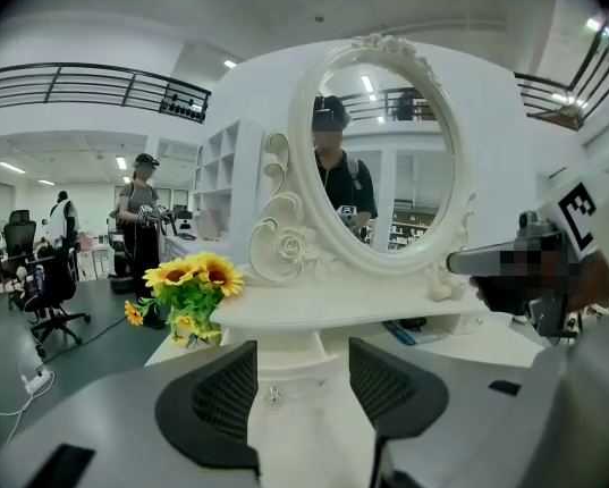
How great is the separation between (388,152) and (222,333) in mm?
3395

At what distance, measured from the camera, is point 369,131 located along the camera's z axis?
9.145 ft

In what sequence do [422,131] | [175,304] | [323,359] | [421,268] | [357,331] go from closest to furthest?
1. [323,359]
2. [175,304]
3. [357,331]
4. [421,268]
5. [422,131]

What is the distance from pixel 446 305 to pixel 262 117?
6.573 feet

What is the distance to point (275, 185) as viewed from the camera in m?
0.337

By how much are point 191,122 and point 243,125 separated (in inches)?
94.18

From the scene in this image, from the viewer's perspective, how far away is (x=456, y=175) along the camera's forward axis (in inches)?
16.27

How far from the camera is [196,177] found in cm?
185.1

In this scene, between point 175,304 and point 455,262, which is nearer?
point 455,262

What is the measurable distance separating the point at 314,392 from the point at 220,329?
0.173 metres

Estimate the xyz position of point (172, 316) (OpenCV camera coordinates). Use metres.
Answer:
(-0.196, 0.103, 0.205)

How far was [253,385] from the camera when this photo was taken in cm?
7.6

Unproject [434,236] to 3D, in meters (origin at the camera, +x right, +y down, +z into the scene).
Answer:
(0.373, -0.028, 0.423)

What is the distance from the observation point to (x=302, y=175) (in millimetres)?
327

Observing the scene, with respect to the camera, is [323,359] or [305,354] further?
[305,354]

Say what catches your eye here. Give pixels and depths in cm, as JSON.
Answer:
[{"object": "knob", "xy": [273, 396], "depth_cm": 18.0}]

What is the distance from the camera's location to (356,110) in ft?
9.610

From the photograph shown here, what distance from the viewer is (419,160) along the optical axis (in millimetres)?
2439
